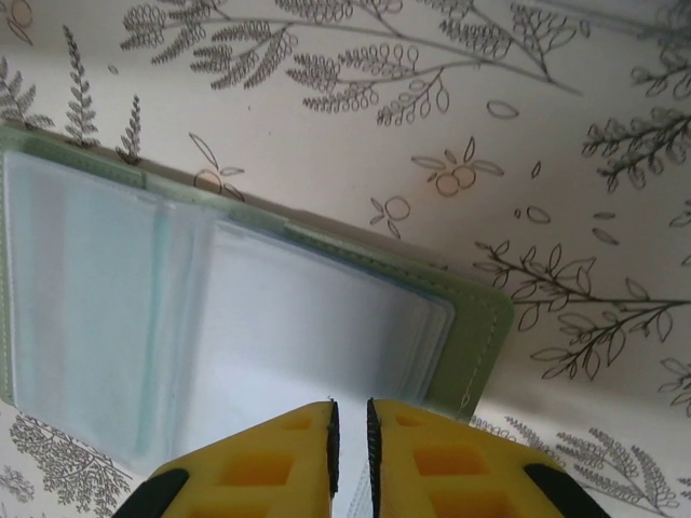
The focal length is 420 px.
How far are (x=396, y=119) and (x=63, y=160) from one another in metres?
0.102

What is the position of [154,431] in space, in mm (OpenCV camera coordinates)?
(-63, 56, 137)

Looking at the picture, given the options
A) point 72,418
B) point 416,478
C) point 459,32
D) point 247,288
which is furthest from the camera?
point 72,418

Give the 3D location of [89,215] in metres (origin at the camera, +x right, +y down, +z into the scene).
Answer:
(-0.075, -0.013, 0.121)

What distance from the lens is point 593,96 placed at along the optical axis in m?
0.082

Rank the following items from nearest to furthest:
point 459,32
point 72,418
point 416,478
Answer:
1. point 416,478
2. point 459,32
3. point 72,418

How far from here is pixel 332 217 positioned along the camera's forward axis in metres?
0.105

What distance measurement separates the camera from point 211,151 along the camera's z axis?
111 mm

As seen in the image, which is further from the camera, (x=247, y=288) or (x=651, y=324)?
(x=247, y=288)

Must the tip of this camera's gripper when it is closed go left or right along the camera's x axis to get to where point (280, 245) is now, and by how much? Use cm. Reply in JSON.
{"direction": "left", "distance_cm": 1.8}

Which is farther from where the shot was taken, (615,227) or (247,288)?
(247,288)

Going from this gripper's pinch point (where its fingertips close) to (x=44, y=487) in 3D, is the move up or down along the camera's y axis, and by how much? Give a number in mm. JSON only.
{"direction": "down", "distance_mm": 61}

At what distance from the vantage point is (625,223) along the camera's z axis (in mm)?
86

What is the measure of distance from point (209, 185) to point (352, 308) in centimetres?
5.1

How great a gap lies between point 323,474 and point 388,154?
6.7 centimetres

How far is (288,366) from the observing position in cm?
11.3

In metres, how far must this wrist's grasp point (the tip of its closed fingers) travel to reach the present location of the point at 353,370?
0.016

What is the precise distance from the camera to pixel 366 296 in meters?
0.102

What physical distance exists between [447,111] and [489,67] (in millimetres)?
12

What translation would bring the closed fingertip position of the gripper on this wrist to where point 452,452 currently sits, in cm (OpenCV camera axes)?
(1.6, -0.3, -2.2)

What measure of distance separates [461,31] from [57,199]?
11.9 cm

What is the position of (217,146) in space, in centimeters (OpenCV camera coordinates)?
(-3.4, -2.9, 11.0)

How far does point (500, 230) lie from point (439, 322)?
0.083ft

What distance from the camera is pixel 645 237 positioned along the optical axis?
3.37 inches

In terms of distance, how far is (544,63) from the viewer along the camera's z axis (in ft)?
0.273

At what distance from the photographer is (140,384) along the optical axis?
133mm

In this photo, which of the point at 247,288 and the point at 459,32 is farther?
the point at 247,288
